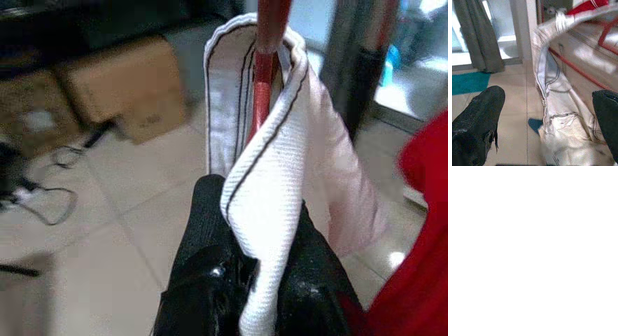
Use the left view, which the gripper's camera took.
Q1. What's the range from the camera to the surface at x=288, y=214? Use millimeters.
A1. 58mm

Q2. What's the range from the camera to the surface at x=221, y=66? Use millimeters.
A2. 119mm

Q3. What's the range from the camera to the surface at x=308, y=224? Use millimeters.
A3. 68mm

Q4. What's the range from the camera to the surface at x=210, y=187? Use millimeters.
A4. 79mm

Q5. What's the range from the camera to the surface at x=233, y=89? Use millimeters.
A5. 122mm

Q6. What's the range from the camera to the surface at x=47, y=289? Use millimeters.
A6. 925mm

